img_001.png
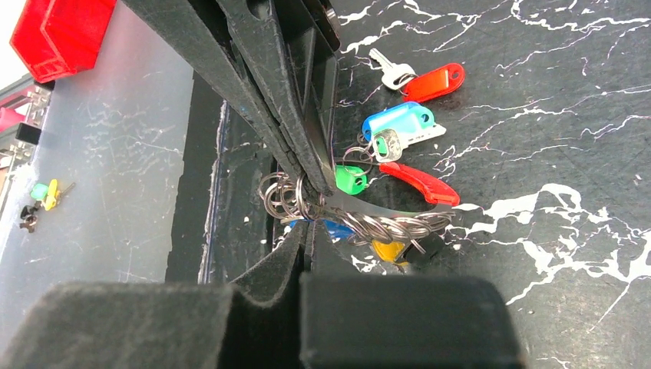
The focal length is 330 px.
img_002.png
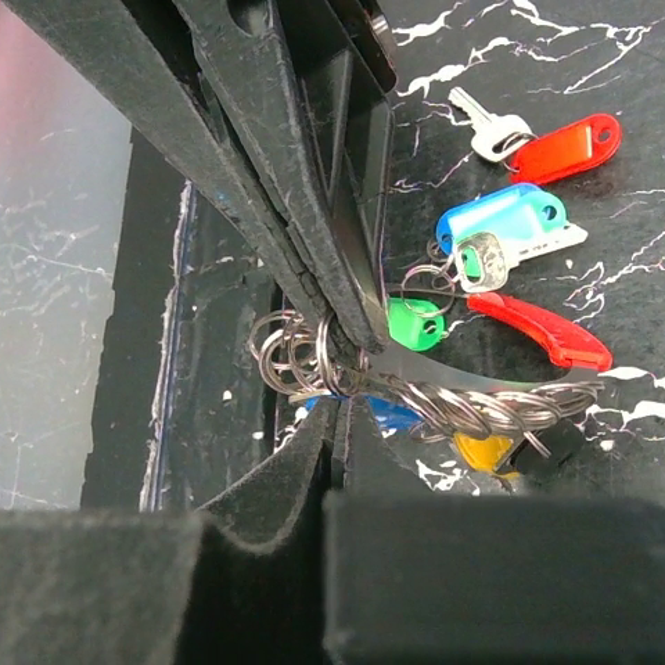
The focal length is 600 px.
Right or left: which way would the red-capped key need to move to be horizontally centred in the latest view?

left

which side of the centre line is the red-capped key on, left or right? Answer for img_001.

right

